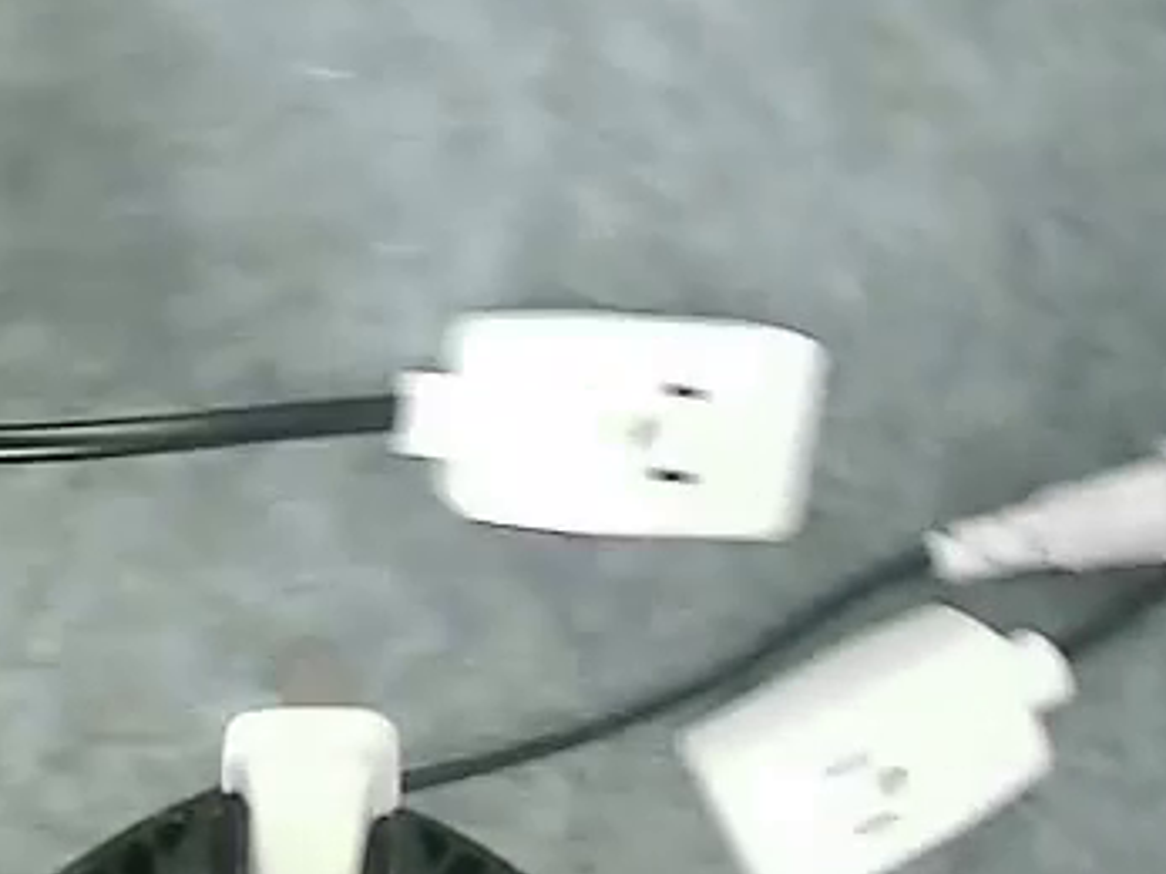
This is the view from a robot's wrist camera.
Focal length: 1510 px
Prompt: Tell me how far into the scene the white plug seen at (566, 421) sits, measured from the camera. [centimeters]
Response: It's roughly 21.2 cm from the lens.

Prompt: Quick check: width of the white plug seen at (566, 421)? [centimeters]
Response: About 3.1 cm, judging by the image.

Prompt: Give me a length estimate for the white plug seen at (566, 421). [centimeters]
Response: I'd guess 6.0 cm.

